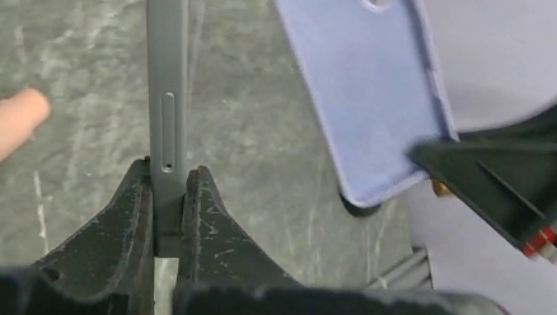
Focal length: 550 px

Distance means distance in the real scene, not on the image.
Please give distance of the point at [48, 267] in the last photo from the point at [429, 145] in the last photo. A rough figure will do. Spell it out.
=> twenty-nine centimetres
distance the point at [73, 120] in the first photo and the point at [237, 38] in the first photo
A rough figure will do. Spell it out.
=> twenty-two centimetres
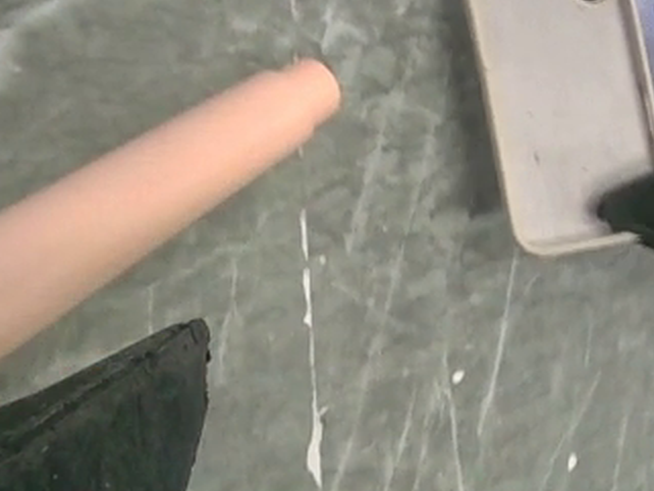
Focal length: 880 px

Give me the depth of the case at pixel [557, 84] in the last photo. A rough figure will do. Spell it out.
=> thirty-eight centimetres
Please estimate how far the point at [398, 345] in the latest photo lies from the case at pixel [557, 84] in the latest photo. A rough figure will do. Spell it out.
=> thirteen centimetres
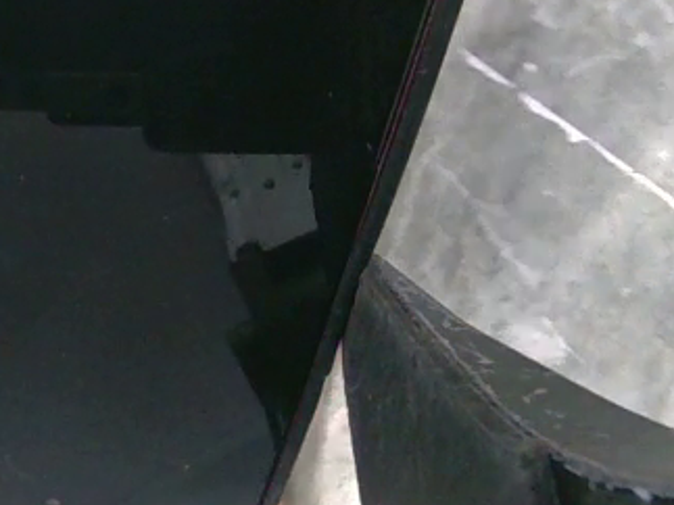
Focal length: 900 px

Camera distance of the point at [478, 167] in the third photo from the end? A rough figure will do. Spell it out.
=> thirty-five centimetres
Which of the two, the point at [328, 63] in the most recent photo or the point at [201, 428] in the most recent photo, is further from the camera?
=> the point at [201, 428] in the most recent photo
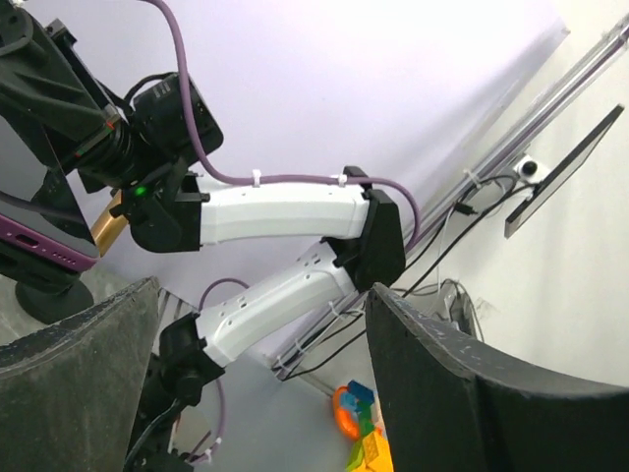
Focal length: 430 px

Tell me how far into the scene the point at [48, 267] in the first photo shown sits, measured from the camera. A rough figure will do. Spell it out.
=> eight centimetres
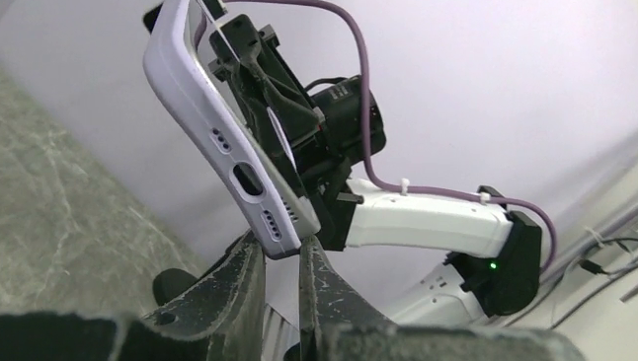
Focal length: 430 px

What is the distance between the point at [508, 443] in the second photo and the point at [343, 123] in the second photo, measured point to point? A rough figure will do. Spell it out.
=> eighteen centimetres
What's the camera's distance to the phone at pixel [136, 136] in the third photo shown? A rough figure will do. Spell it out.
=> twelve centimetres
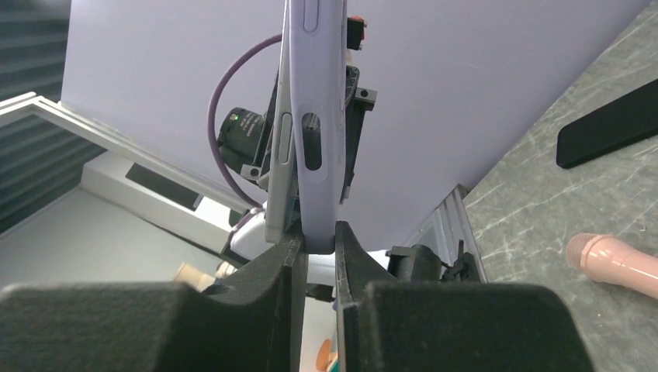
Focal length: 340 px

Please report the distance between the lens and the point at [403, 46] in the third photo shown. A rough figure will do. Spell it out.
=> eleven centimetres
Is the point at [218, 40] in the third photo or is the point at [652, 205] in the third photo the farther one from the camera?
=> the point at [652, 205] in the third photo
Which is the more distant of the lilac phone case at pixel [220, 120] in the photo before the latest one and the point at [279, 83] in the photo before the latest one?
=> the point at [279, 83] in the photo before the latest one
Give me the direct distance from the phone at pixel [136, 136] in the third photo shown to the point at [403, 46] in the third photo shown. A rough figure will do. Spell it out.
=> four centimetres
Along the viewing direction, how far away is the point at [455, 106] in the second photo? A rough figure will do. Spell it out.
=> forty-two centimetres
